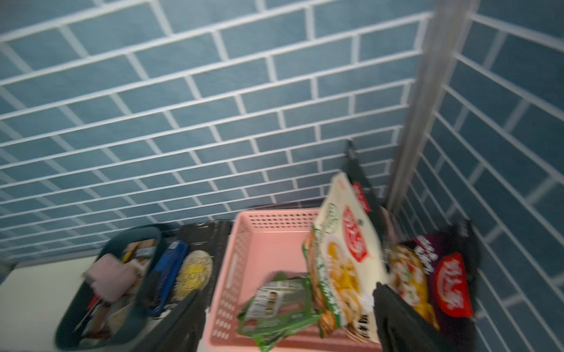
The purple packet at (451, 283), left or right of the fingertips, and how much?
a) 22 cm to the right
b) 22 cm to the left

a) 22 cm to the right

Distance the end effector must still advance to come level with the purple packet at (451, 283)?
a) 24 cm
b) 12 cm

b) 12 cm

